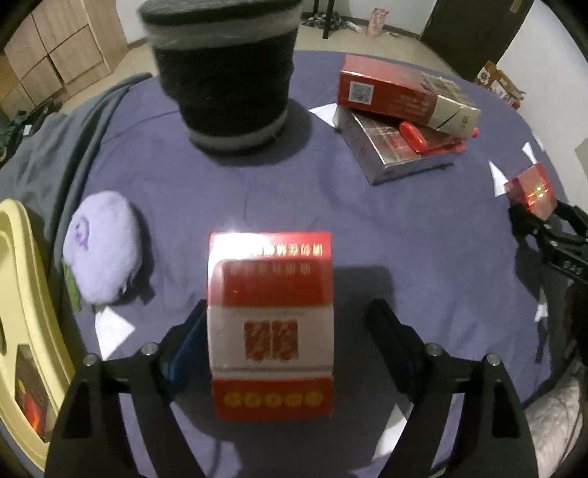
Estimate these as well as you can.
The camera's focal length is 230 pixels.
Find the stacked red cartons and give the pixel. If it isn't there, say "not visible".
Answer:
(402, 114)
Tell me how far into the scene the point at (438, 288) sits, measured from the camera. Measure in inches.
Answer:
about 5.2 in
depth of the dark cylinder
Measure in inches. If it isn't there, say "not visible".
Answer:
about 2.8 in
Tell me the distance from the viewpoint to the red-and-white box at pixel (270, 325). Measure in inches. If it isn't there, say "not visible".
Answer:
about 2.9 in
